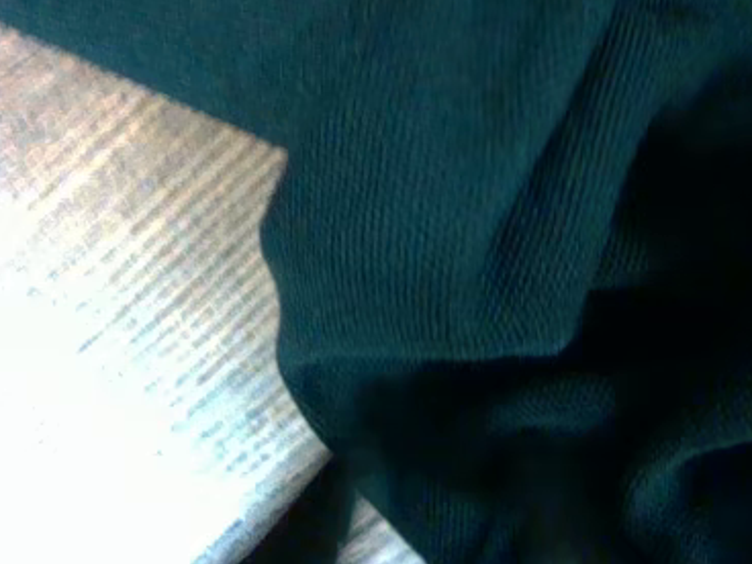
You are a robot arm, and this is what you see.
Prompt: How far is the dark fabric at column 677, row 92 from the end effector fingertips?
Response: ~2.4 in.

